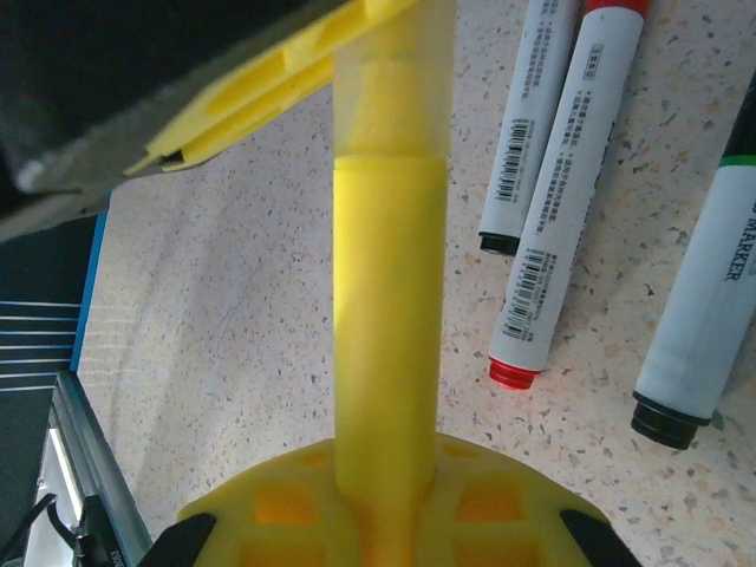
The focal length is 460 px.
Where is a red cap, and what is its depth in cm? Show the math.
Location: (515, 378)
Edges: (489, 369), (532, 382)
Apparent span = √((532 − 489)² + (382 − 369)²) = 45 px
Physical span ≈ 1.3 cm
Distance from the camera = focal length × physical span / apparent span = 460 × 1.3 / 45 = 13.3 cm
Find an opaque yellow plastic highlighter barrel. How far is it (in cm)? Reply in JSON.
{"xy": [392, 77], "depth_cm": 5.4}
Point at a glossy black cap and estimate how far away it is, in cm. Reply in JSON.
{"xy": [665, 425], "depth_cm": 10.5}
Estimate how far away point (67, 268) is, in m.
0.546
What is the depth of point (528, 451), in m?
0.142
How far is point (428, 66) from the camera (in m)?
0.055
